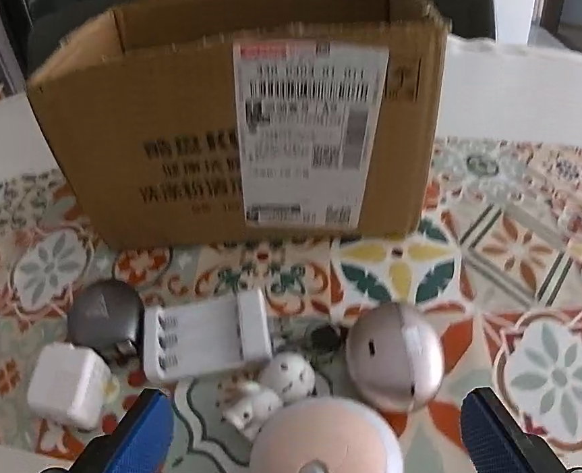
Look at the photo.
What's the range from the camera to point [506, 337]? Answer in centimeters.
22.7 centimeters.
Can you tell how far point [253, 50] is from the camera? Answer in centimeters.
19.6 centimeters.
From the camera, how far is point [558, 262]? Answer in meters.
0.260 meters.
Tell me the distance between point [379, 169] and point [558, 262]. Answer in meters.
0.153 meters.
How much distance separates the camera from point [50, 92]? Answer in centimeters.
20.4 centimeters.
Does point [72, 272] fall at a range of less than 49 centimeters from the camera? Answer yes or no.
Yes.
